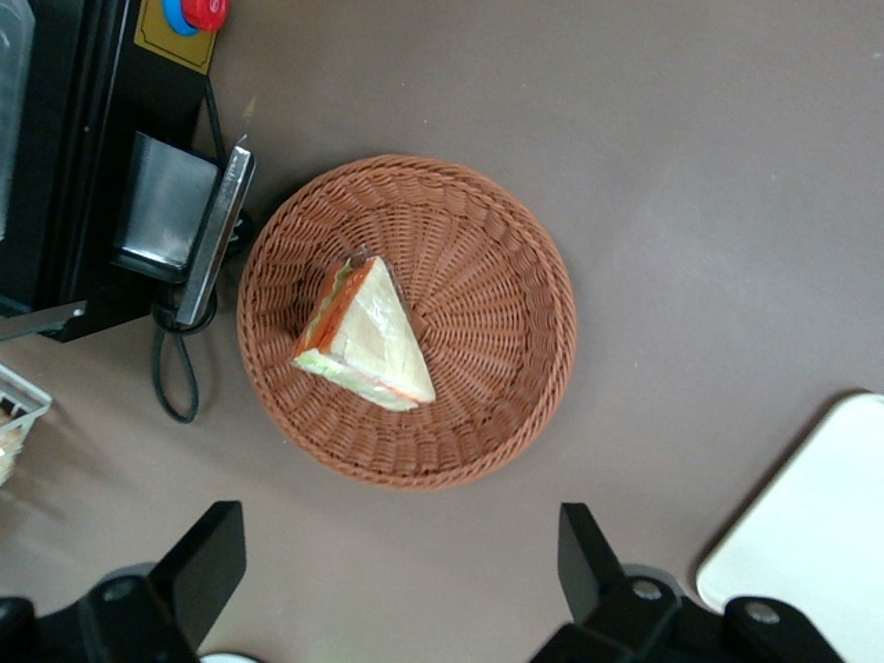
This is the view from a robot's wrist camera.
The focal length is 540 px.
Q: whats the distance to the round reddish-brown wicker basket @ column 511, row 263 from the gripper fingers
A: 34.0 cm
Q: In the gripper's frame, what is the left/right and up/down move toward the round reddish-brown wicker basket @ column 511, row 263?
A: right: 7.2 cm; up: 6.6 cm
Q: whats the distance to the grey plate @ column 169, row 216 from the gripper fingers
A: 39.6 cm
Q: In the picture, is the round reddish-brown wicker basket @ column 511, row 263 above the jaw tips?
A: yes
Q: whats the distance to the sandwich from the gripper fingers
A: 26.0 cm
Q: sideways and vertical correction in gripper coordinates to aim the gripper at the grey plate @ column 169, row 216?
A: left: 22.0 cm; up: 10.7 cm
